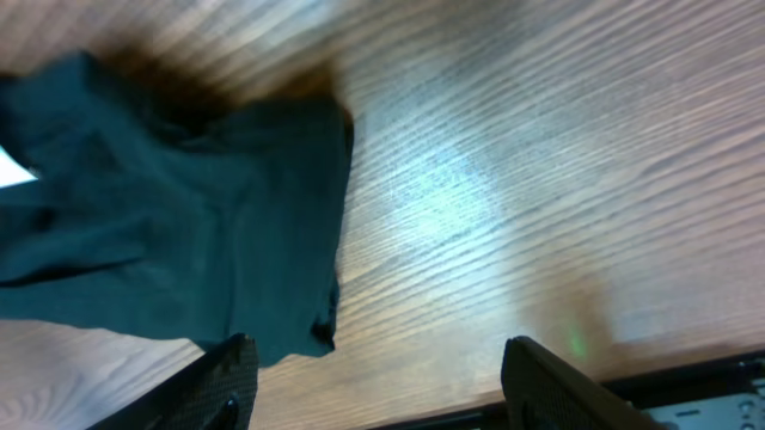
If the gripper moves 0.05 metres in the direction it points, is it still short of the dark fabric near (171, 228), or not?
Yes
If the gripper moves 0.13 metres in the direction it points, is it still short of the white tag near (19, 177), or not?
No
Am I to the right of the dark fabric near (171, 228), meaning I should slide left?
Yes
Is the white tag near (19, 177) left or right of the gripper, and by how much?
Left by 0.148 metres
